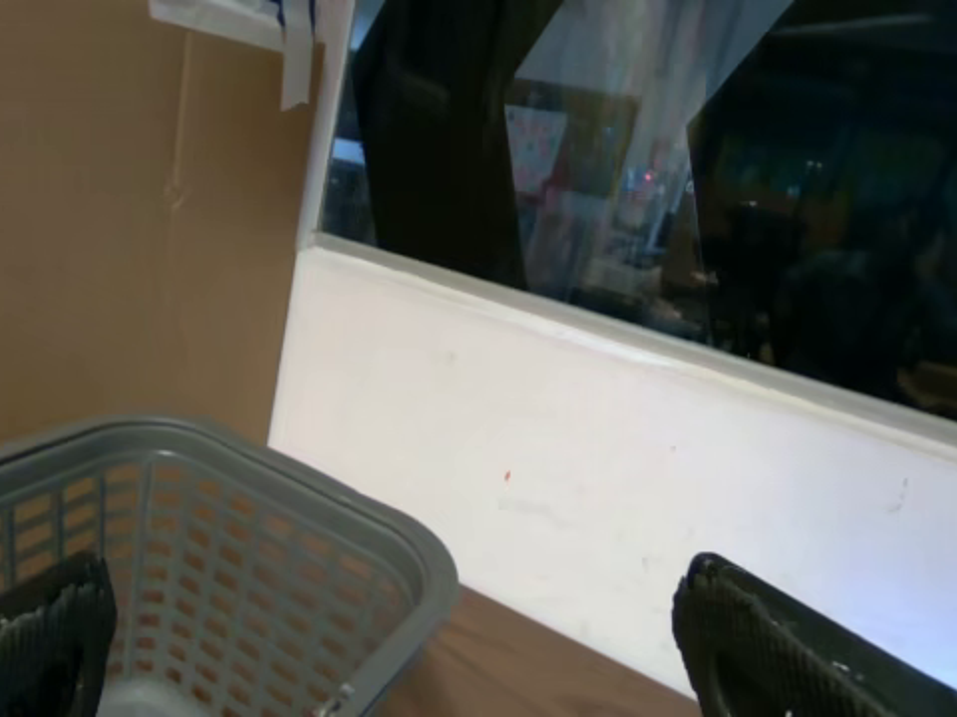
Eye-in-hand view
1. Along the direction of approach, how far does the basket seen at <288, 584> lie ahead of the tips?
286 mm.
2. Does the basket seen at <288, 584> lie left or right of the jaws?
Left.
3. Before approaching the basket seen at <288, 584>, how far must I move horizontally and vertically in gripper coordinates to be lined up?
Left 77 mm, down 289 mm.
